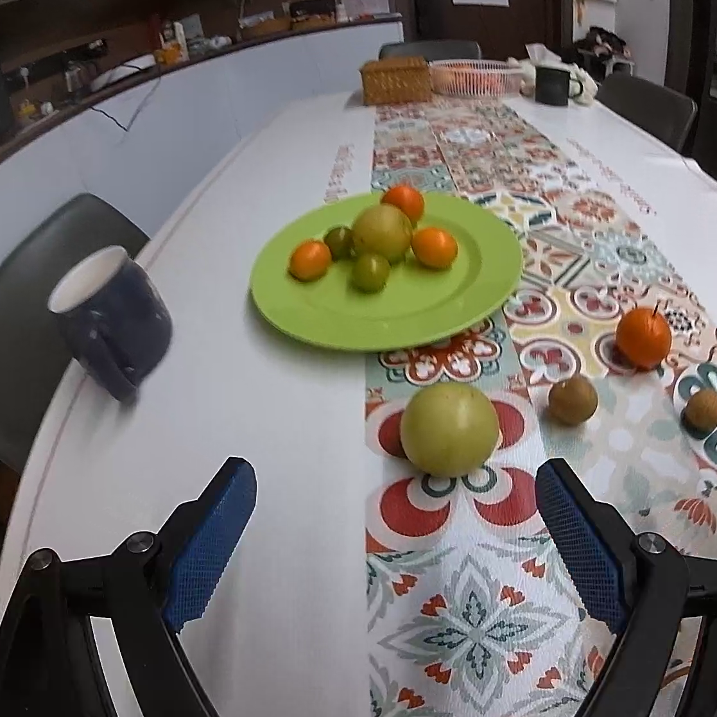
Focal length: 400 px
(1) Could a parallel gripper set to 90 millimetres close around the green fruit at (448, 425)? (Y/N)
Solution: Y
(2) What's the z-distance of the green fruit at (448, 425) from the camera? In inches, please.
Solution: 6.9 inches
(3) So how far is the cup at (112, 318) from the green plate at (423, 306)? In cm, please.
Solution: 22.5 centimetres
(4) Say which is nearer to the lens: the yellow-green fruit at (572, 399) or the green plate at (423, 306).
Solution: The yellow-green fruit
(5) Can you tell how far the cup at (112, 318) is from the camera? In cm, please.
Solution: 22.4 centimetres
